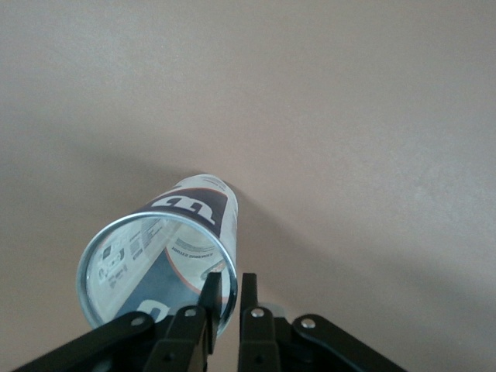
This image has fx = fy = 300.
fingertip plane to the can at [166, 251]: 7.9 centimeters
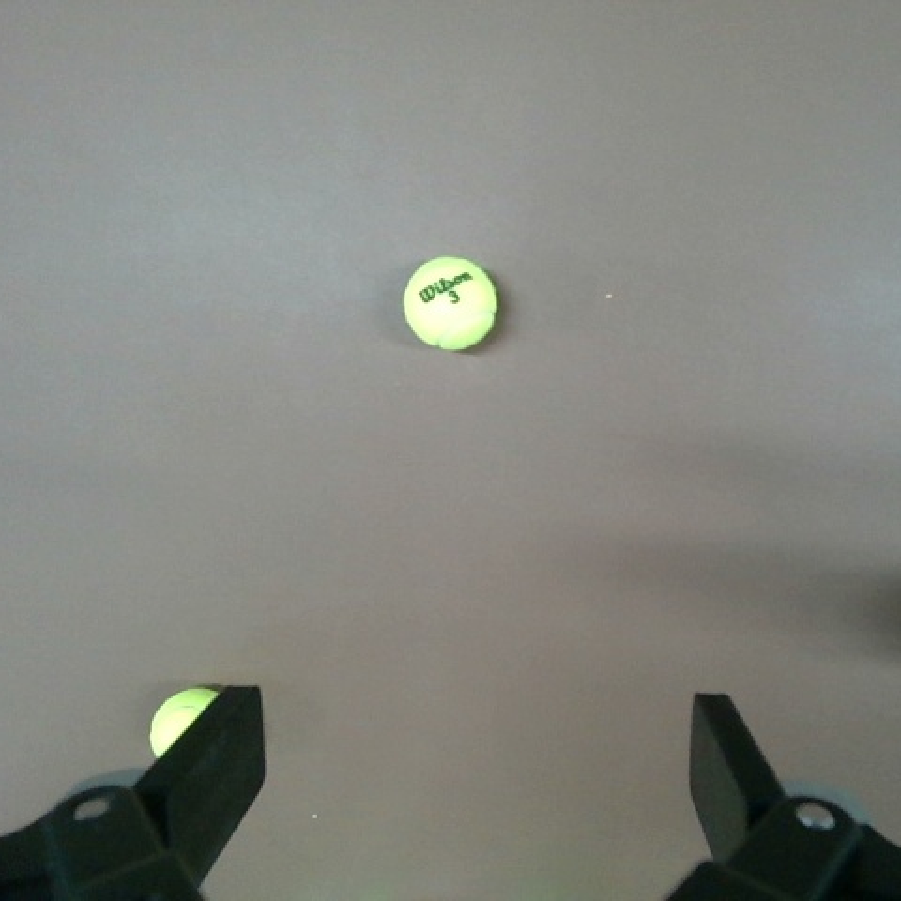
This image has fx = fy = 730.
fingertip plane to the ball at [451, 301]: 36.7 centimeters
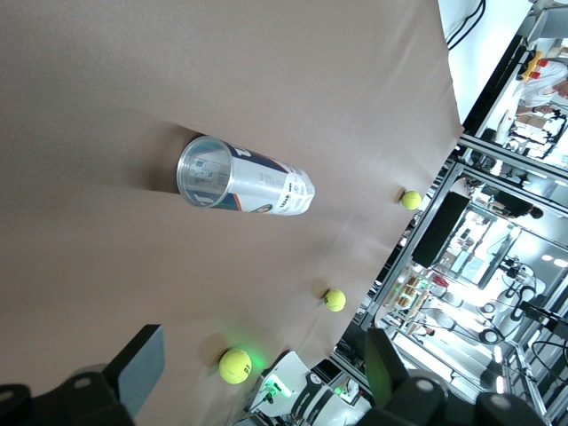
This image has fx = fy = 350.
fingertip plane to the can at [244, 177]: 20.9 centimeters
